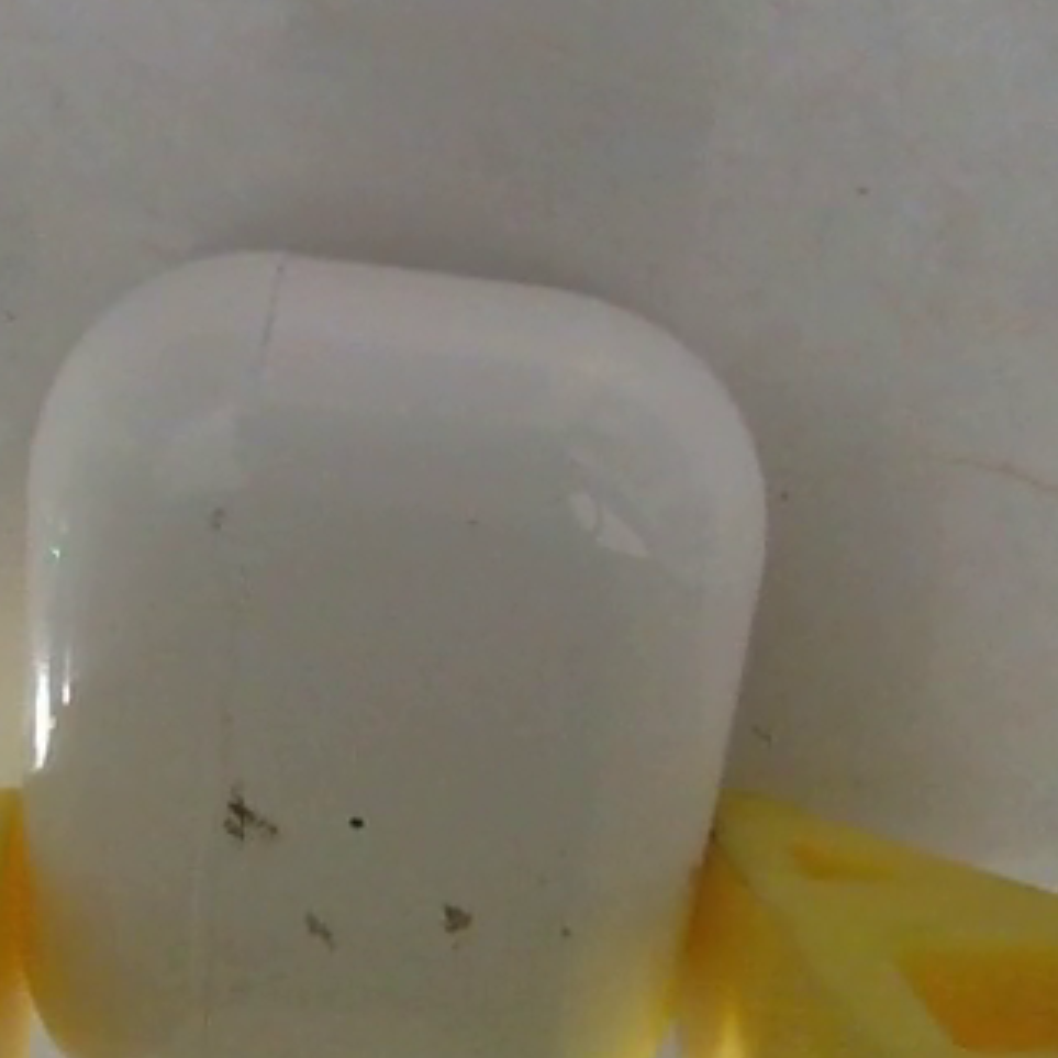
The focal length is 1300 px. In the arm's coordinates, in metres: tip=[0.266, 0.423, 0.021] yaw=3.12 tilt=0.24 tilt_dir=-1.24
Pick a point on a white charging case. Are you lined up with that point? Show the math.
White charging case: pixel (390, 690)
Where the gripper would land: (358, 855)
Gap right in the image ≈ 0.003 m
Gap up in the image ≈ 0.020 m
Image right, in the arm's axes = (cos(yaw), sin(yaw)) = (cos(3.12), sin(3.12)) = (-1.000, 0.022)
Image up, in the arm's axes = (-sin(yaw), cos(yaw)) = (-0.022, -1.000)
Move = gap right × image right + gap up × image up = 0.003 × (-1.000, 0.022) + 0.020 × (-0.022, -1.000) = (-0.003, -0.020) m
Target = tip + move = (0.266, 0.423) + (-0.003, -0.020) = (0.263, 0.403) m
Length of the move = √((-0.003)² + (-0.020)²) = 0.02022 m
Lined up (within 0.02 m)? 0.02022 ≥ 0.02, so no
